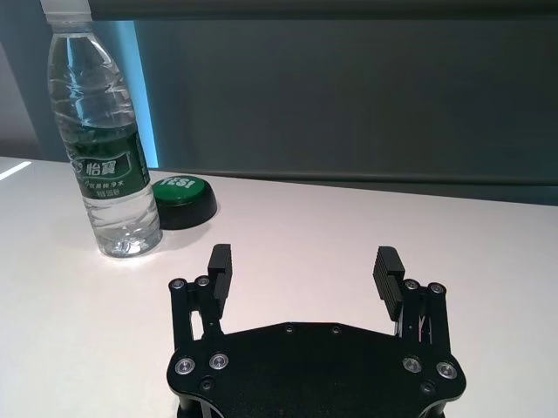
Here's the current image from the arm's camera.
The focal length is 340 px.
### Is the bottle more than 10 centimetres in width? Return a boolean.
false

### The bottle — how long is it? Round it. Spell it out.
twenty-one centimetres

